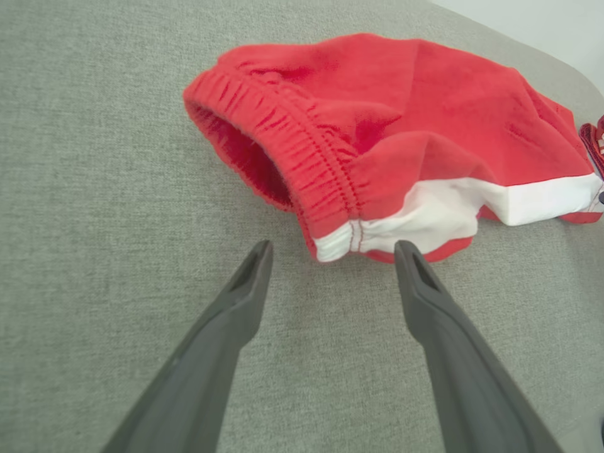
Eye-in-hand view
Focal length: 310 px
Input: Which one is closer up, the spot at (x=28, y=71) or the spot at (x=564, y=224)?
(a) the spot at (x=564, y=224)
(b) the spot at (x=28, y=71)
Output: b
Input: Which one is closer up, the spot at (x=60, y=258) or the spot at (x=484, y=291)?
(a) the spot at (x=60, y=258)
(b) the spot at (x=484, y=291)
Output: a
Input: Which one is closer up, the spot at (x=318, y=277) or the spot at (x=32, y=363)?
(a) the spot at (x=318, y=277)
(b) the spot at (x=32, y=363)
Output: b
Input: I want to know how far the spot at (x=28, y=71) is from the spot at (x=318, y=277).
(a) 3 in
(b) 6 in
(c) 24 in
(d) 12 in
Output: b
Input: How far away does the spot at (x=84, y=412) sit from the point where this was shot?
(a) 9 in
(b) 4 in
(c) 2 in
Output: b
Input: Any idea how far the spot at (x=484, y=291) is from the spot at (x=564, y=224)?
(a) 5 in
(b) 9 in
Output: a
